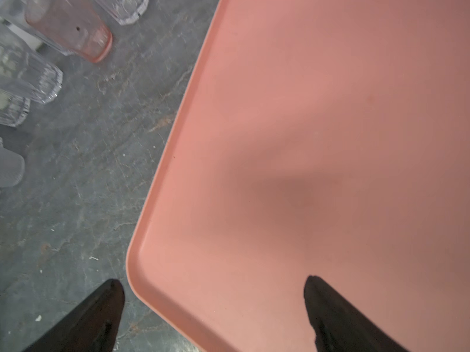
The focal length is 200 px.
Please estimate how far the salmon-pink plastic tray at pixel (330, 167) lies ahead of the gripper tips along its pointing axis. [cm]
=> 8.1 centimetres.
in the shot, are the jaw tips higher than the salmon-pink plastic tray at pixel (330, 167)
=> No.
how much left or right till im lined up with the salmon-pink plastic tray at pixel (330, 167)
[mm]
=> 95 millimetres to the right.
